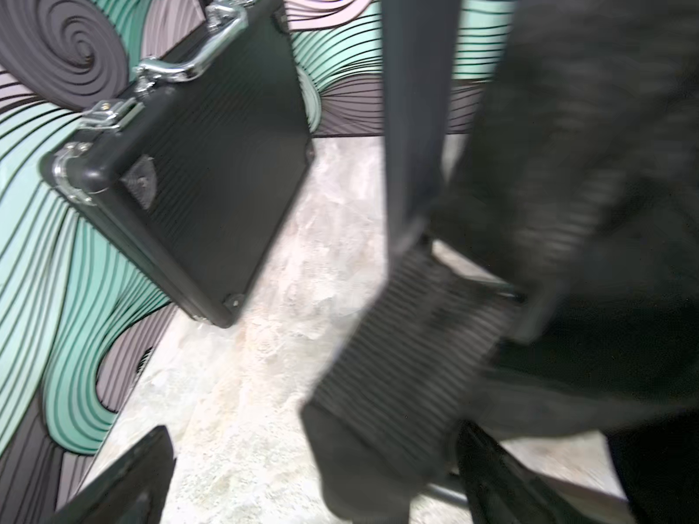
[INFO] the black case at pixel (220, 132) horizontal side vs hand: left
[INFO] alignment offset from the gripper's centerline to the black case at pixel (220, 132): 8.3 centimeters left, 7.1 centimeters up
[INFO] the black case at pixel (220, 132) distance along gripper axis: 22.4 centimeters
